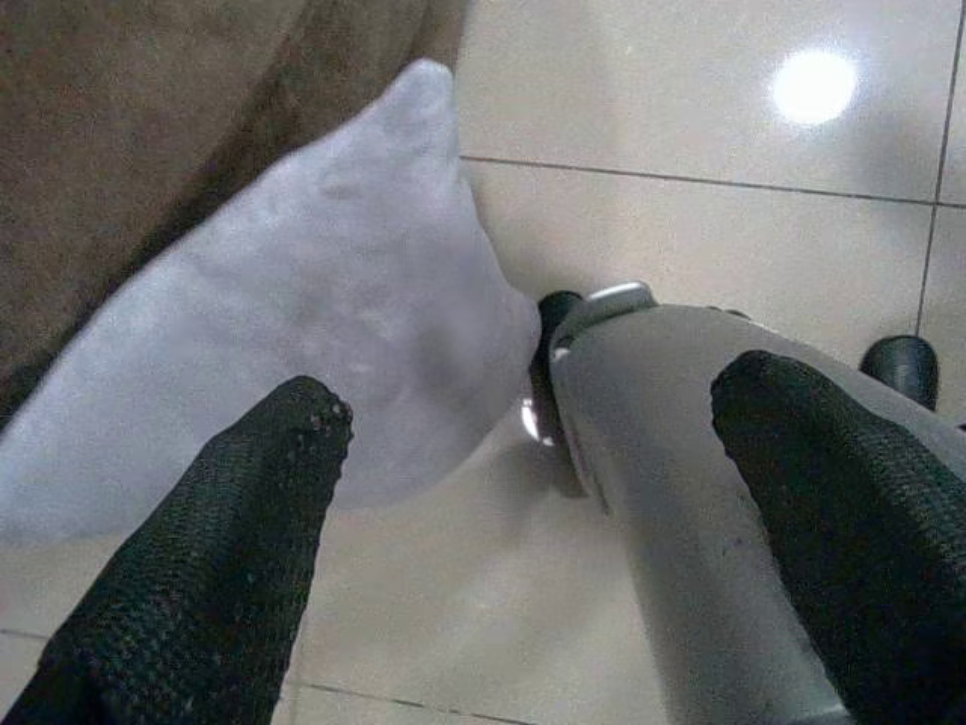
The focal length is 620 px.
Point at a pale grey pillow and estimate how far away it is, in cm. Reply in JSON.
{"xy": [287, 346], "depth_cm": 26.1}
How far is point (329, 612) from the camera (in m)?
0.67
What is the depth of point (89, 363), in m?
0.26
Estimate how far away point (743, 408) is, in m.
0.10
